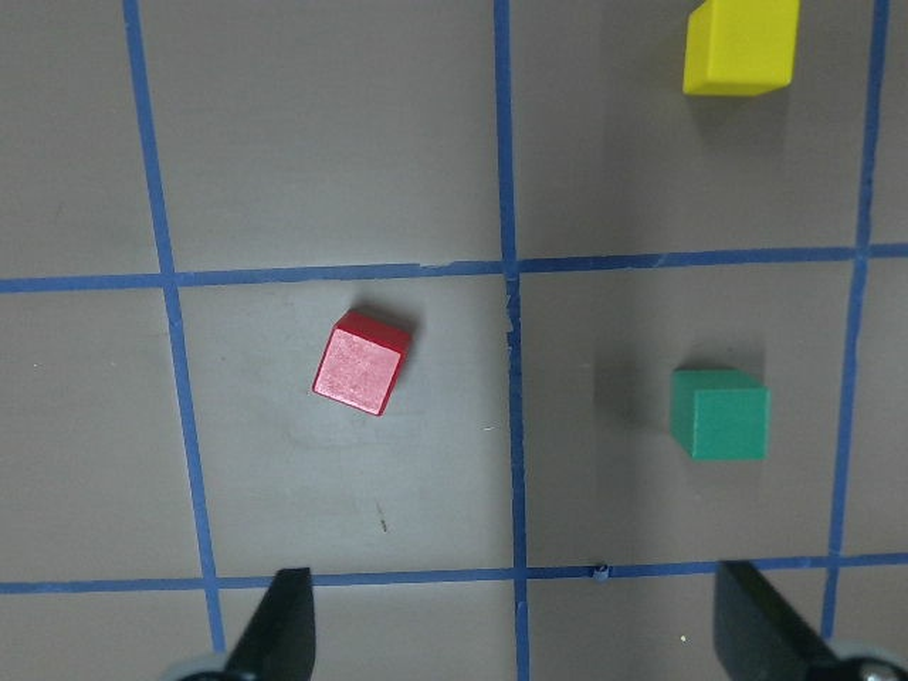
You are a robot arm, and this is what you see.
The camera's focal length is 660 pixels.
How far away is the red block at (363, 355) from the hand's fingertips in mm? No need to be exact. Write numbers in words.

two hundred seventy-five millimetres

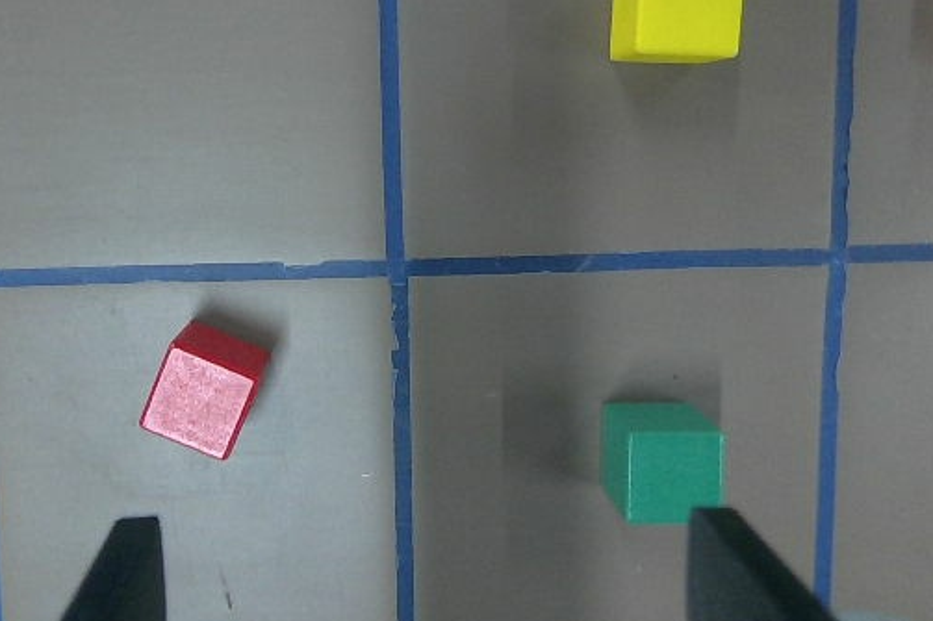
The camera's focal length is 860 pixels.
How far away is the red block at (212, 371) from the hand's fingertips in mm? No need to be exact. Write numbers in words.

two hundred eighty-seven millimetres

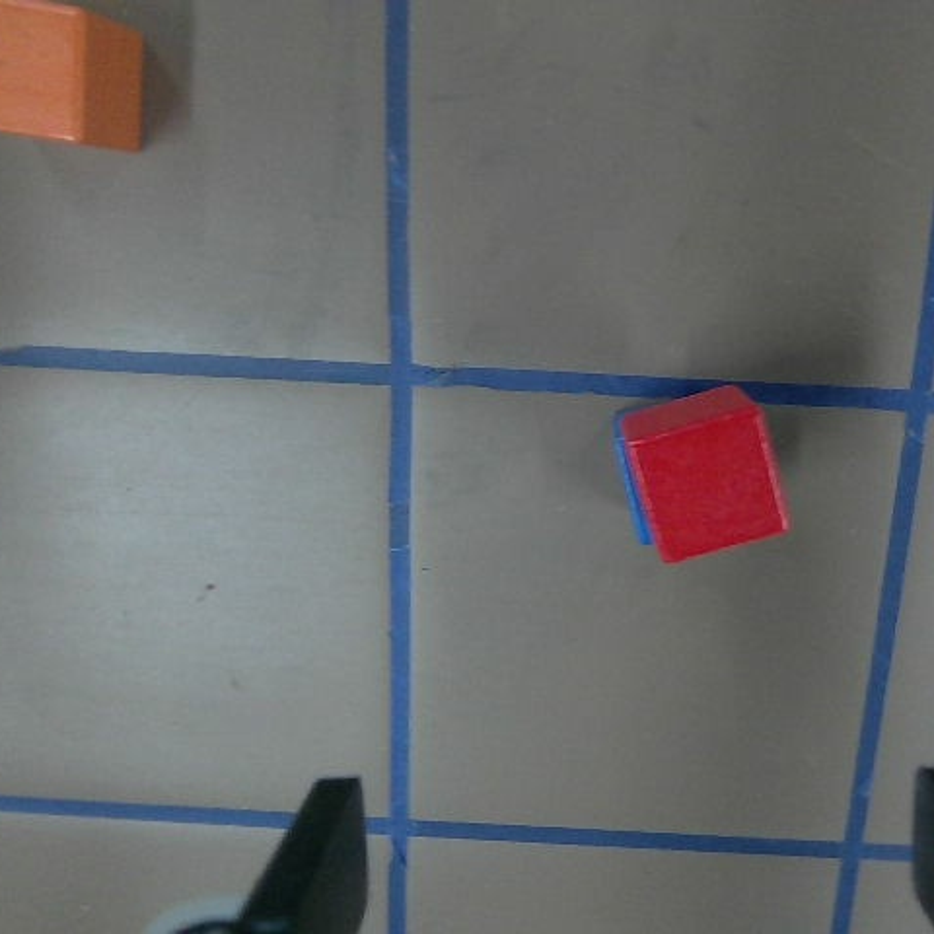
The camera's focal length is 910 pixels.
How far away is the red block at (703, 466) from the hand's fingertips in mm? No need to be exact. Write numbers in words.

one hundred seventy-nine millimetres

